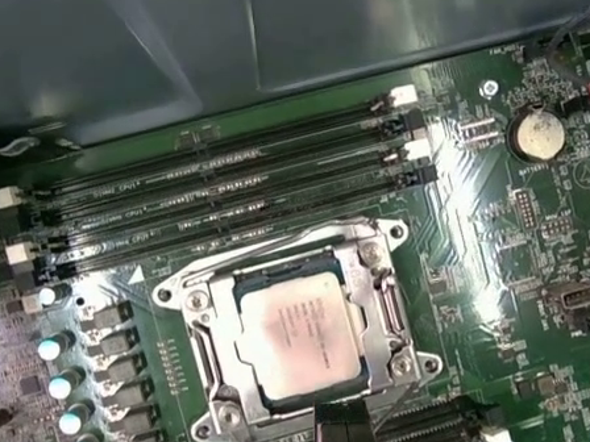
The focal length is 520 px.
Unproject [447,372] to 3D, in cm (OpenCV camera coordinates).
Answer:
(6.2, 6.2, 21.0)

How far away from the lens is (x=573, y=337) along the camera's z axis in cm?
21.2

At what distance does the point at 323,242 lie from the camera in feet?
0.672

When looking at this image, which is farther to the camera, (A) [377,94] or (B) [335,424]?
(A) [377,94]

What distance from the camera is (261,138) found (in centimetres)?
20.4

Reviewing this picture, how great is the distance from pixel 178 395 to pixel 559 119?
186mm

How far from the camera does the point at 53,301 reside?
0.644ft

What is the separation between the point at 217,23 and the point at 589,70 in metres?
0.185

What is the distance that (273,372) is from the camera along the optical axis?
199 millimetres

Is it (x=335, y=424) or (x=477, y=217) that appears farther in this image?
(x=477, y=217)

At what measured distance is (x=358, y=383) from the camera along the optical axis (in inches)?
8.02

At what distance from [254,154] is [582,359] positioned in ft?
0.523

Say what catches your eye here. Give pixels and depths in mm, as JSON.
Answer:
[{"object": "thin silvery cpu cover", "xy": [356, 280], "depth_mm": 201}, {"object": "green motherboard", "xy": [527, 254], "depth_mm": 211}]

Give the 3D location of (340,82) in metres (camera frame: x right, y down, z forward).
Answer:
(0.018, -0.055, 0.205)

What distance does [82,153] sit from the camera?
20.2cm

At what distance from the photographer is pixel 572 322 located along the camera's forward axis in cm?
21.2

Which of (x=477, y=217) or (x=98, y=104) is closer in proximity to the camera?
(x=98, y=104)

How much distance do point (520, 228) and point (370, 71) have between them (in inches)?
3.47
